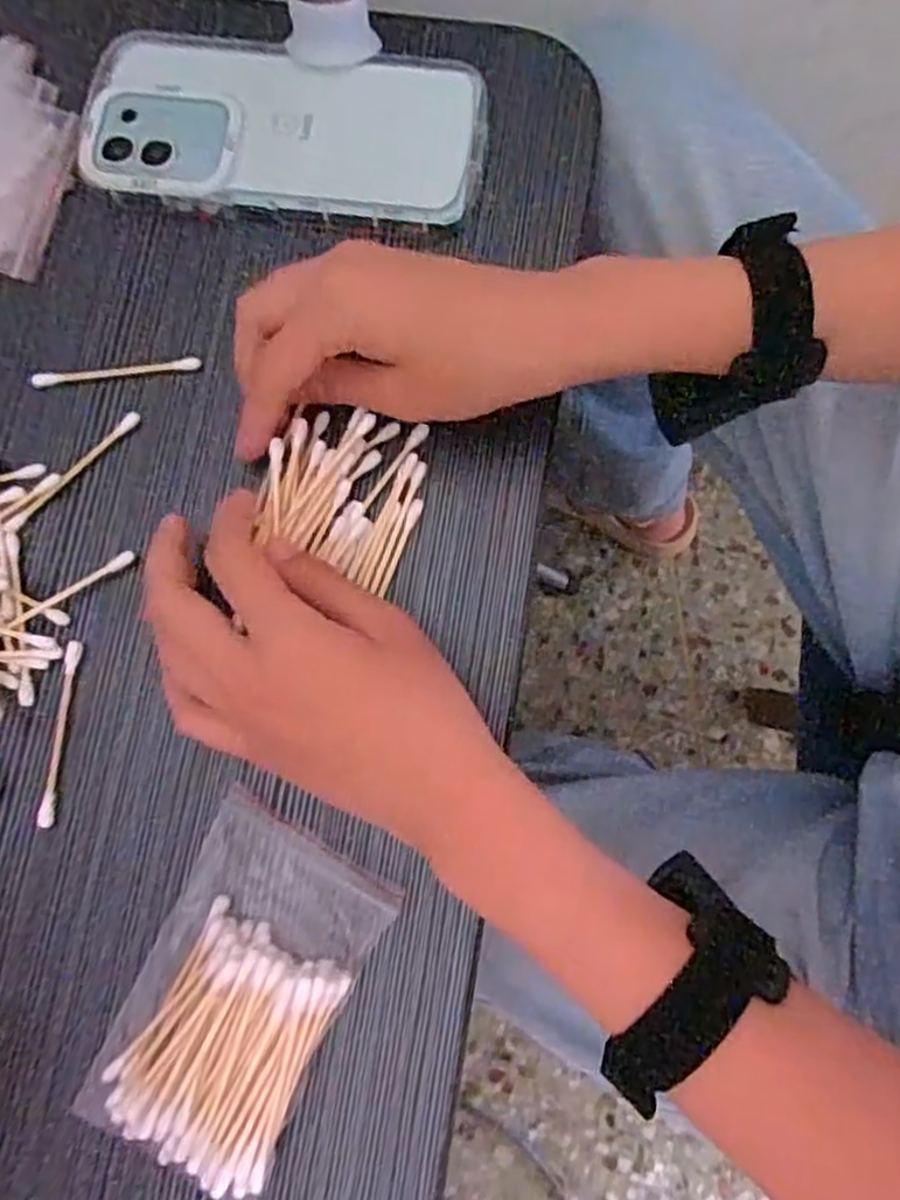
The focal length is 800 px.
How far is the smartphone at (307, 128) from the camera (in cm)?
34.3
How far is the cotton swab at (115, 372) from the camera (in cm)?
33.2
